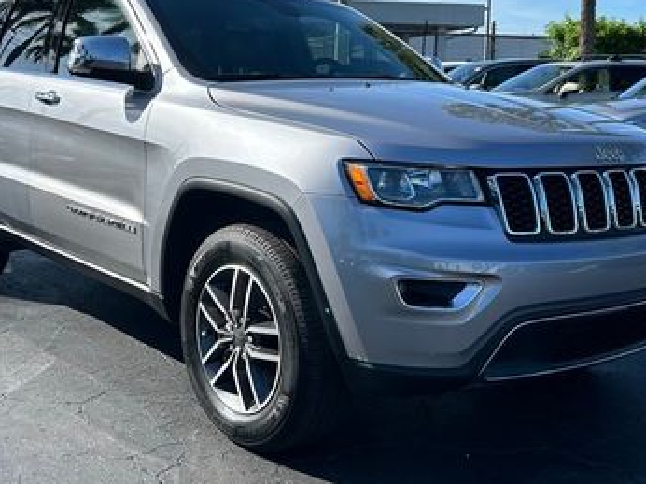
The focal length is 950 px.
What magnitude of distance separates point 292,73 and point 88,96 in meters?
0.96

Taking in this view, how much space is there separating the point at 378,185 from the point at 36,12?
2939 mm

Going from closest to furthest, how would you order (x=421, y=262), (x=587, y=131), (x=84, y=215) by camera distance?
(x=421, y=262)
(x=587, y=131)
(x=84, y=215)

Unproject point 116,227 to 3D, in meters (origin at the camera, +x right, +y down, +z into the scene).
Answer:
(-0.91, -0.07, 4.14)

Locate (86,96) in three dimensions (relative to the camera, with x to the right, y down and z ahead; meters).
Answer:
(-1.10, -0.68, 4.37)

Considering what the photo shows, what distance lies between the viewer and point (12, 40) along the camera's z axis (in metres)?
5.36

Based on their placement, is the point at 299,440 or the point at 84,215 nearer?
the point at 299,440

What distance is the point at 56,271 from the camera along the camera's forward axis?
628cm

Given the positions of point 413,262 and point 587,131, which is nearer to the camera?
point 413,262

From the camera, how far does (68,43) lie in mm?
4759

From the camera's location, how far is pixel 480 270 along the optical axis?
3018 millimetres

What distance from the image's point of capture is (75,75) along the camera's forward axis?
451 cm

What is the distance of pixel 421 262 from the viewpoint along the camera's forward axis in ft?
9.87

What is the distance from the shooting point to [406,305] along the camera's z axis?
303 cm

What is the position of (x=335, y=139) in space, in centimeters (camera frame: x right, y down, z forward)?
(4, -34, 319)

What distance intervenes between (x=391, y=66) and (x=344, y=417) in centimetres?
198

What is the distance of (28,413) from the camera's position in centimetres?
389

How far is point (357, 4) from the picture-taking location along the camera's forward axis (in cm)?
4322

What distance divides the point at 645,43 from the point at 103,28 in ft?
112

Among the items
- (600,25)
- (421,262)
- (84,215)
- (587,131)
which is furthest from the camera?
(600,25)

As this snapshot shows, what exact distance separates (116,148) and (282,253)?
3.94 ft

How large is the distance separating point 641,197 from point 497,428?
1.10m

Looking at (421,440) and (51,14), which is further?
(51,14)
